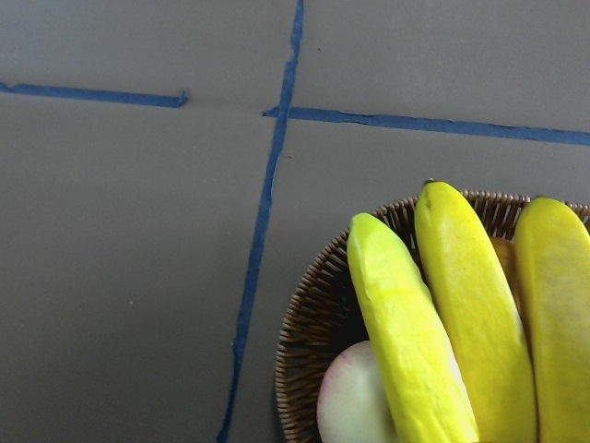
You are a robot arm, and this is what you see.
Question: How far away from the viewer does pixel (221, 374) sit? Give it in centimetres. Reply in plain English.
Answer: It's about 32.6 cm away.

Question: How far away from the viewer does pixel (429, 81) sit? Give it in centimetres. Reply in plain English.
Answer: It's about 33.9 cm away.

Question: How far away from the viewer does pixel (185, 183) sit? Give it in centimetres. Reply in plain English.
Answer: It's about 35.7 cm away.

